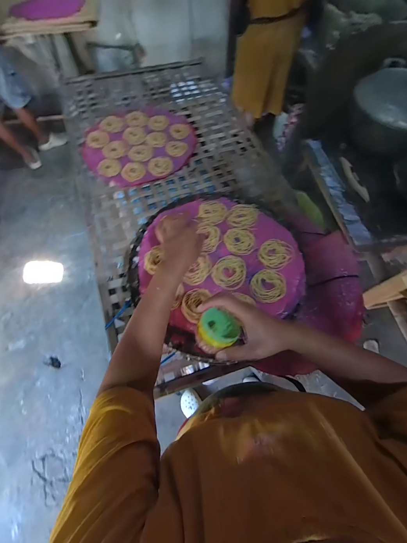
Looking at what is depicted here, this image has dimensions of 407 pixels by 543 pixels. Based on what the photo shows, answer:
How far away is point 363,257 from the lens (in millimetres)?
1227

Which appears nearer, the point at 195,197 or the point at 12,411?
the point at 195,197

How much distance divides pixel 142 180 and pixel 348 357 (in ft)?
2.272

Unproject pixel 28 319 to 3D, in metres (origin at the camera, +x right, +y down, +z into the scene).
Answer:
(-1.093, 0.299, 1.520)

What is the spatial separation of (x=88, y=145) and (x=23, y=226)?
142.8 cm

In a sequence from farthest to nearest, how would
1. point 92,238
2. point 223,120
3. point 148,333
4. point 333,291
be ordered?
point 223,120 → point 92,238 → point 333,291 → point 148,333

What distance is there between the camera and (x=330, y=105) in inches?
57.78

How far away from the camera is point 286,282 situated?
1.747 feet

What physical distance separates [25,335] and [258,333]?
1.645 metres

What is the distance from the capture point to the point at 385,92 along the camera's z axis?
104.9cm

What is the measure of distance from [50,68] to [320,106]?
1811mm

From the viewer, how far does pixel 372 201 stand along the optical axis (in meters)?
1.197

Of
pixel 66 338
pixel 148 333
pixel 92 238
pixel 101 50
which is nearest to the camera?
pixel 148 333

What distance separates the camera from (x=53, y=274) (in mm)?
1628

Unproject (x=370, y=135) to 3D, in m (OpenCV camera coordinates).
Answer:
(0.780, -0.632, 1.135)

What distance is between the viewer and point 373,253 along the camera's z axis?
120.9 cm

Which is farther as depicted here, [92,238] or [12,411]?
[12,411]

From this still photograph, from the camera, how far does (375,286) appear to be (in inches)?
41.28

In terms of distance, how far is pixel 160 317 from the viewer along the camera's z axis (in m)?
0.402

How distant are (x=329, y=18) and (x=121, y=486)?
80.96 inches

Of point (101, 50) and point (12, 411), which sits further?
point (101, 50)

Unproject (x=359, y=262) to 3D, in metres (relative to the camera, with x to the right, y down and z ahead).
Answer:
(0.796, -0.047, 1.243)

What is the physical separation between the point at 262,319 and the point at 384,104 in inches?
50.24
